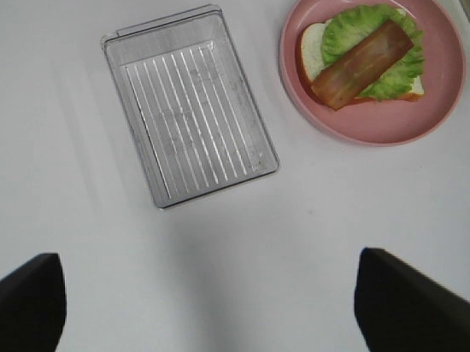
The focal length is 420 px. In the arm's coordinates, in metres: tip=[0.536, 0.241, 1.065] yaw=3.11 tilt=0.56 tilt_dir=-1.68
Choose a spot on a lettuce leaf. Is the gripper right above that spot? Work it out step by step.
Lettuce leaf: at (352, 25)
Where the gripper would land: (187, 259)
Offset right in the image ~ 0.182 m
Offset up in the image ~ 0.264 m
Image right, in the arm's axes = (cos(yaw), sin(yaw)) = (cos(3.11), sin(3.11)) = (-1.000, 0.032)
Image up, in the arm's axes = (-sin(yaw), cos(yaw)) = (-0.032, -1.000)
Move = offset right * image right + offset up * image up = 0.182 * (-1.000, 0.032) + 0.264 * (-0.032, -1.000) = (-0.190, -0.258) m
Target = tip + move = (0.536, 0.241) + (-0.190, -0.258) = (0.346, -0.017) m
Distance to move = sqrt((-0.190)**2 + (-0.258)**2) = 0.320 m
Lined up (within 0.02 m)? 0.320 >= 0.02, so no
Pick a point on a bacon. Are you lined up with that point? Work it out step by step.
Bacon: at (361, 66)
Where the gripper would land: (187, 259)
Offset right in the image ~ 0.187 m
Offset up in the image ~ 0.211 m
Image right, in the arm's axes = (cos(yaw), sin(yaw)) = (cos(3.11), sin(3.11)) = (-1.000, 0.032)
Image up, in the arm's axes = (-sin(yaw), cos(yaw)) = (-0.032, -1.000)
Move = offset right * image right + offset up * image up = 0.187 * (-1.000, 0.032) + 0.211 * (-0.032, -1.000) = (-0.194, -0.205) m
Target = tip + move = (0.536, 0.241) + (-0.194, -0.205) = (0.342, 0.036) m
Distance to move = sqrt((-0.194)**2 + (-0.205)**2) = 0.282 m
Lined up (within 0.02 m)? 0.282 >= 0.02, so no
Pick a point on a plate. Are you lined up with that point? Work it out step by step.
Plate: at (386, 123)
Where the gripper would land: (187, 259)
Offset right in the image ~ 0.224 m
Offset up in the image ~ 0.155 m
Image right, in the arm's axes = (cos(yaw), sin(yaw)) = (cos(3.11), sin(3.11)) = (-1.000, 0.032)
Image up, in the arm's axes = (-sin(yaw), cos(yaw)) = (-0.032, -1.000)
Move = offset right * image right + offset up * image up = 0.224 * (-1.000, 0.032) + 0.155 * (-0.032, -1.000) = (-0.229, -0.148) m
Target = tip + move = (0.536, 0.241) + (-0.229, -0.148) = (0.307, 0.093) m
Distance to move = sqrt((-0.229)**2 + (-0.148)**2) = 0.273 m
Lined up (within 0.02 m)? 0.273 >= 0.02, so no
